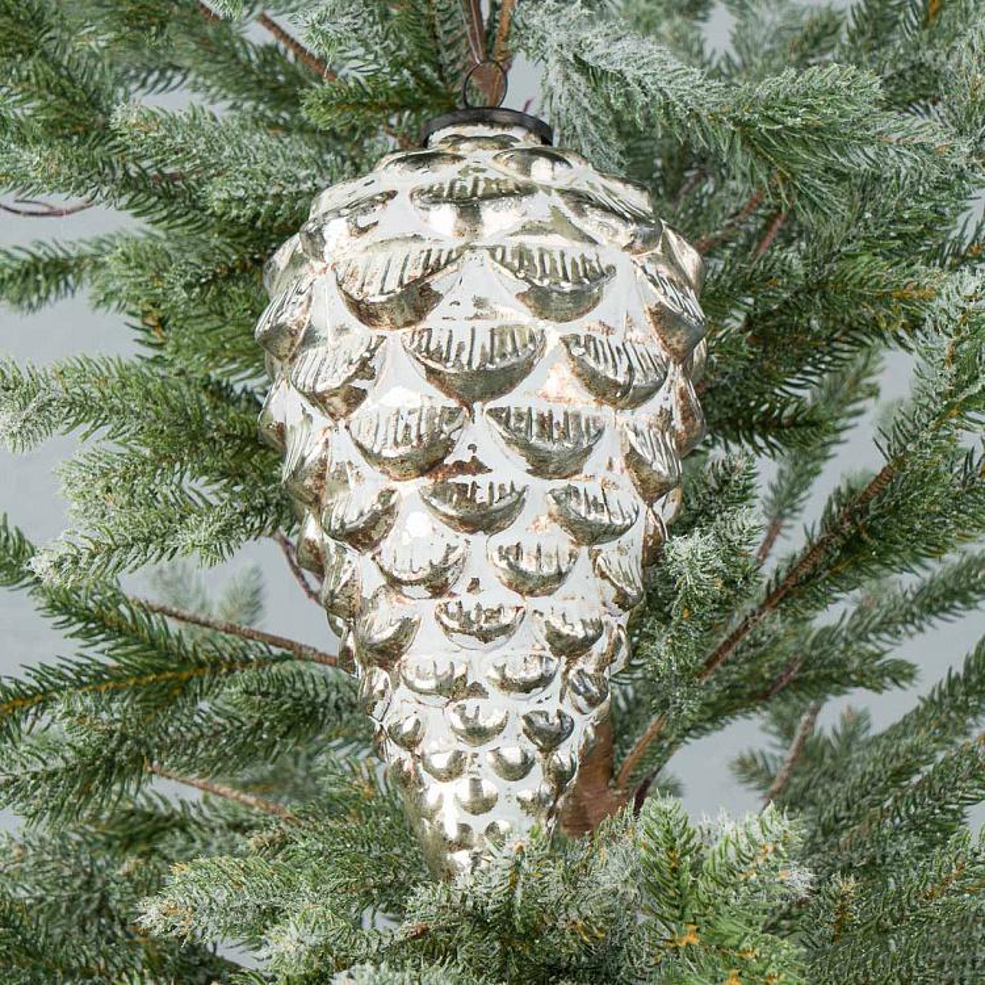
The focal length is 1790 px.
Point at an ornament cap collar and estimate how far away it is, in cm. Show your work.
Location: (489, 120)
Endpoints: (427, 122), (549, 125)
Apparent size = sqrt((549 - 427)**2 + (125 - 122)**2) = 122 px
Actual size ~ 3.3 cm
Depth = focal length * actual size / apparent size = 1790 * 3.3 / 122 = 48.4 cm
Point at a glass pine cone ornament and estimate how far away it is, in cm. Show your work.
Location: (482, 453)
Endpoints: (477, 863), (482, 117)
Apparent size = sqrt((482 - 477)**2 + (863 - 117)**2) = 746 px
Actual size ~ 18.6 cm
Depth = focal length * actual size / apparent size = 1790 * 18.6 / 746 = 44.6 cm
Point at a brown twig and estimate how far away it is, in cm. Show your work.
Location: (763, 612)
Endpoints: (619, 786), (895, 465)
Apparent size = sqrt((895 - 619)**2 + (786 - 465)**2) = 423 px
Actual size ~ 12.6 cm
Depth = focal length * actual size / apparent size = 1790 * 12.6 / 423 = 53.3 cm
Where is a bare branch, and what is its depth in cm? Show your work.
Location: (242, 633)
Endpoints: (134, 599), (336, 662)
Apparent size = sqrt((336 - 134)**2 + (662 - 599)**2) = 212 px
Actual size ~ 7.1 cm
Depth = focal length * actual size / apparent size = 1790 * 7.1 / 212 = 59.9 cm
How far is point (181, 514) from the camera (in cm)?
51.3
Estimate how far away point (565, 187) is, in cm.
45.7
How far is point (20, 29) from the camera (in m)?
0.565
